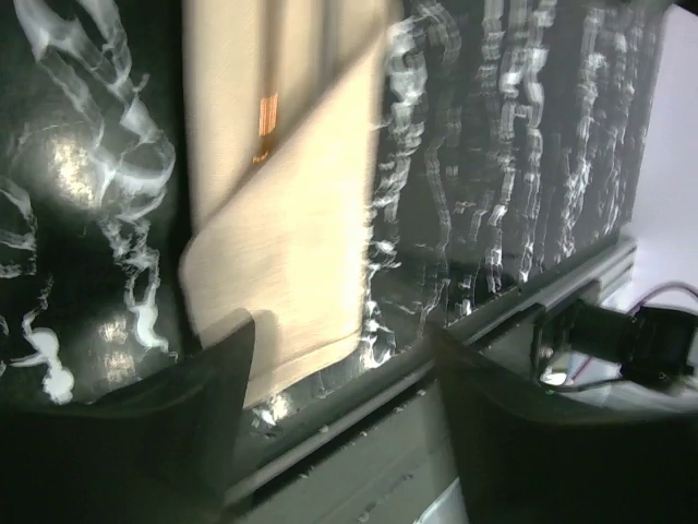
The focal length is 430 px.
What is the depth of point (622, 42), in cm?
47.5
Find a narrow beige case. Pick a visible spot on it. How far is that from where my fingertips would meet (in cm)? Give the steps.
Where the fingertips would meet: at (345, 321), depth ~ 14.9 cm
Narrow beige case: at (277, 248), depth ~ 17.4 cm
Forward = object depth - fingertip depth = 17.4 - 14.9 = 2.5 cm
Right of the fingertips ~ -2.8 cm
Down from the fingertips ~ -2.7 cm
Total distance = sqrt(forward**2 + right**2 + down**2) = sqrt(2.5**2 + (-2.8)**2 + (-2.7)**2) = 4.6 cm
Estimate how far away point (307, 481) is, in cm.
24.7
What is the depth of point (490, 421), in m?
0.073
